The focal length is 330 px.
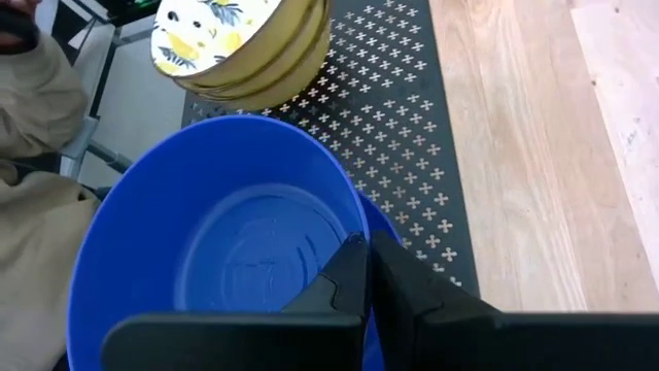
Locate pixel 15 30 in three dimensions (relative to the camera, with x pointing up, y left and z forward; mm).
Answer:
(187, 381, 393)

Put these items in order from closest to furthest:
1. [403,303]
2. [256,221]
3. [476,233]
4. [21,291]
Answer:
[403,303], [256,221], [476,233], [21,291]

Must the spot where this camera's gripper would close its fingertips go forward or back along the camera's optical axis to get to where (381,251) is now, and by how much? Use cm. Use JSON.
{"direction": "back", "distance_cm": 2.3}

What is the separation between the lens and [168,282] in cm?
15.2

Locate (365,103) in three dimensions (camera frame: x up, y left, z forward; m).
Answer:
(0.059, -0.023, 0.235)

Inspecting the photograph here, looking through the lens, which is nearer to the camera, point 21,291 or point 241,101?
point 241,101

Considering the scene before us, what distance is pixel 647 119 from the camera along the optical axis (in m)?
0.290

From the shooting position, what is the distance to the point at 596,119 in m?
0.305

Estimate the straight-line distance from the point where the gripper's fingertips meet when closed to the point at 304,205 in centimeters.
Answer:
4.9

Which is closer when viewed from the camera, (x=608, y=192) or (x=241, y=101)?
(x=241, y=101)

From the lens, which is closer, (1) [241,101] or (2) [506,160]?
(1) [241,101]

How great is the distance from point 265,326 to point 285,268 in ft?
0.379

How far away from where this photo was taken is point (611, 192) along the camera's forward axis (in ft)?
0.928

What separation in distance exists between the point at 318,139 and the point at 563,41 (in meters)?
0.294

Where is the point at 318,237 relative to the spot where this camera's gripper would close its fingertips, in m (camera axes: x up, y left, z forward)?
(-0.004, 0.016, 0.036)

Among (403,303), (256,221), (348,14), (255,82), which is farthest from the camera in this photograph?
(348,14)

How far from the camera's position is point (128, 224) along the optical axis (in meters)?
0.140

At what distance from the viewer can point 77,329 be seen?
0.116 m

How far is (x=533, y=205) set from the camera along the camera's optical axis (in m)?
0.302

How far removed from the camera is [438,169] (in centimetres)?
20.4

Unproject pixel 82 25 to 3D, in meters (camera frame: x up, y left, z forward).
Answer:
(0.861, 1.336, 1.741)

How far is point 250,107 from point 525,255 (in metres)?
0.264

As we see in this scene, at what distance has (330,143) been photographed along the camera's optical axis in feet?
0.778

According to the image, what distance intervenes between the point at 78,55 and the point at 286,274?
89.09 inches

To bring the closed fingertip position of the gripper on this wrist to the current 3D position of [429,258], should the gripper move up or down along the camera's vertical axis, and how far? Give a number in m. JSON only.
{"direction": "down", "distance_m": 0.023}

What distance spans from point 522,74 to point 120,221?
38.0 centimetres

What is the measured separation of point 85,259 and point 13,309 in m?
0.515
